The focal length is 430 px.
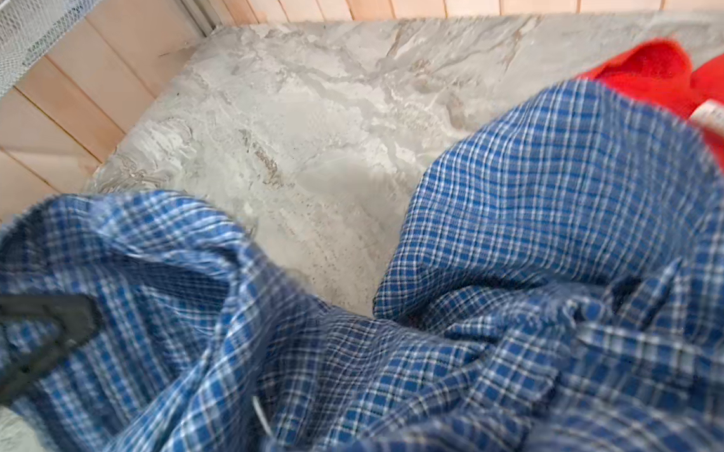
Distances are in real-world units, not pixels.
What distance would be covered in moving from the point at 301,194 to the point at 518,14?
26.3cm

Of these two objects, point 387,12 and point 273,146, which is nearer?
point 273,146

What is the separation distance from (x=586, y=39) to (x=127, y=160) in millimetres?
529

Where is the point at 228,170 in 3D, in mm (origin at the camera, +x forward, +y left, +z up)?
(466, 141, 53)

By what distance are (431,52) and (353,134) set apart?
0.378 ft

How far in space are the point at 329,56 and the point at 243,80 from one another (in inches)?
4.75

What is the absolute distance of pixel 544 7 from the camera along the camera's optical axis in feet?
1.413

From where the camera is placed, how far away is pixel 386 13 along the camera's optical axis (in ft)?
1.760

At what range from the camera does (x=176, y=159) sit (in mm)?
517

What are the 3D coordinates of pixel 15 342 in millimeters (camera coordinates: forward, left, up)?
(179, 142, -46)

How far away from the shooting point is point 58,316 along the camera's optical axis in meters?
0.173

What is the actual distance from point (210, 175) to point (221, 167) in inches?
0.56

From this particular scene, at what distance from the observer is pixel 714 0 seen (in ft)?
1.150

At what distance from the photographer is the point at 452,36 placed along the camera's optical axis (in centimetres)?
44.1

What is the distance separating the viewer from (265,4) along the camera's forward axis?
0.637m

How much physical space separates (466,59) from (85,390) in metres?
0.381

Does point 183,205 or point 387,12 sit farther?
point 387,12

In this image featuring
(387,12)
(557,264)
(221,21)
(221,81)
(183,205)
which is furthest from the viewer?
(221,21)

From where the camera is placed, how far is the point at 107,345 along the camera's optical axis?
0.199 metres

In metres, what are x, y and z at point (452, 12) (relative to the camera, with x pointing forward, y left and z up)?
(0.489, -0.101, 0.220)

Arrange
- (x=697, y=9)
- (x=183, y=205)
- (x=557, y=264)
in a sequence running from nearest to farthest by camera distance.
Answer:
(x=557, y=264)
(x=183, y=205)
(x=697, y=9)

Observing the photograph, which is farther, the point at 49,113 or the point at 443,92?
the point at 49,113

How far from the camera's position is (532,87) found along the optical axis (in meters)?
0.360
